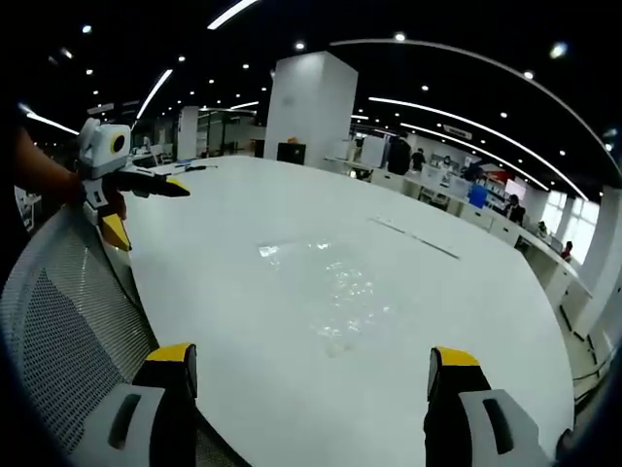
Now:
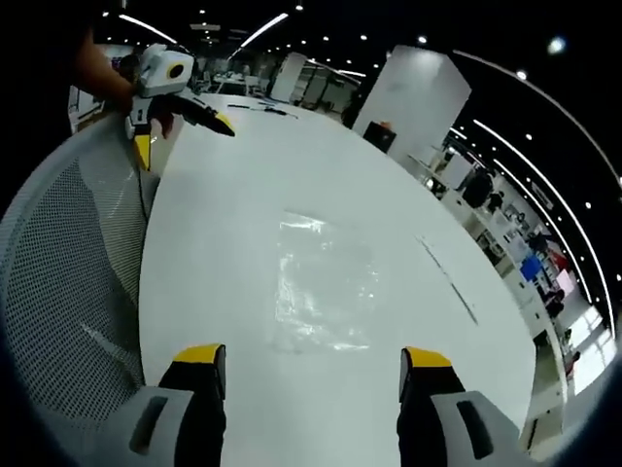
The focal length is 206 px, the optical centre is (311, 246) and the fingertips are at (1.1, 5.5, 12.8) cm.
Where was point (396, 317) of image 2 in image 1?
[397, 287]
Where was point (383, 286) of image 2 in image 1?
[372, 269]
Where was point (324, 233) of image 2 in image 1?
[300, 251]
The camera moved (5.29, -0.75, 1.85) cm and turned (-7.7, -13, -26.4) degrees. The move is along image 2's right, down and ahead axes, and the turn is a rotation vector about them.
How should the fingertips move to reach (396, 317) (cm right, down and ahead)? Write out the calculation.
In image 1: (397, 287)
Lens distortion: small
With the camera's turn undone = (397, 287) rotated by (7.7, 13, 26.4) degrees = (428, 310)
Parallax in x = 428 - 396 = 32 px
Pixels from centre = 428 - 311 = 117 px
Depth = (focal length * move right - pixels from centre * move ahead) / parallax = (206 * 5.29 - 117 * 1.85) / 32 = (1089.74 - 216.45) / 32 = 873.29 / 32 = 27.3 cm
Right of the camera ~ 12.5 cm
Down from the camera ~ 10.4 cm
Offset = (right, down, depth) - fingertips = (12.5, 10.4, 27.3) - (1.1, 5.5, 12.8) = (11.4, 4.9, 14.5) cm
Between the fingers? no
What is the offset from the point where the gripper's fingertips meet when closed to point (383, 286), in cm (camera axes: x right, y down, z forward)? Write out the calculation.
In image 1: (372, 269)
Lens distortion: small
With the camera's turn undone = (372, 269) rotated by (7.7, 13, 26.4) degrees = (412, 281)
Parallax in x = 412 - 383 = 29 px
Pixels from centre = 412 - 311 = 101 px
Depth = (focal length * move right - pixels from centre * move ahead) / parallax = (206 * 5.29 - 101 * 1.85) / 29 = (1089.74 - 186.85) / 29 = 902.89 / 29 = 31.1 cm
Right of the camera ~ 11.5 cm
Down from the camera ~ 6.3 cm
Offset = (right, down, depth) - fingertips = (11.5, 6.3, 31.1) - (1.1, 5.5, 12.8) = (10.4, 0.8, 18.3) cm
Between the fingers? no
